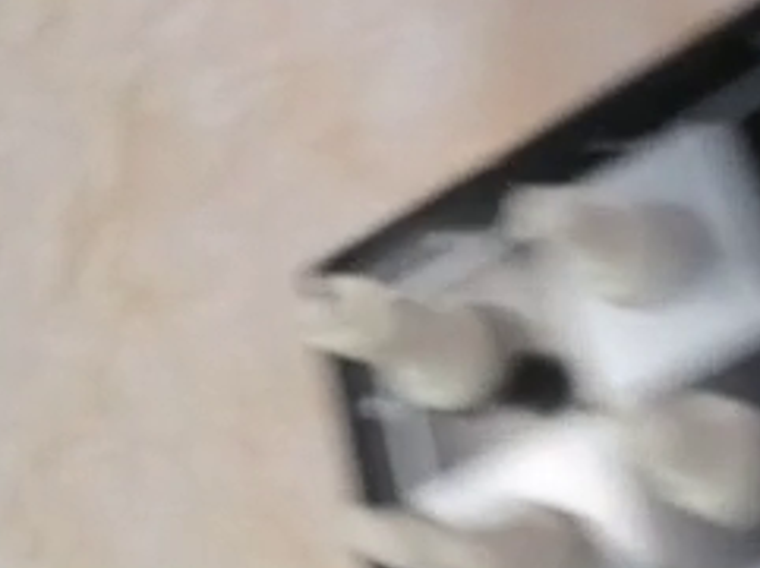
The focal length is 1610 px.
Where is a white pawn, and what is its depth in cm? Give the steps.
Position in the image: (711, 452)
Edges: (692, 512), (730, 398)
Apparent size = √((730 − 692)² + (512 − 398)²) = 120 px
Actual size ≈ 1.5 cm
Depth = focal length × actual size ÷ apparent size = 1610 × 1.5 ÷ 120 = 20.1 cm
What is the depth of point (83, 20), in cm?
35.7
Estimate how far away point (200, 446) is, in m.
0.289
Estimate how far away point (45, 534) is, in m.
0.305
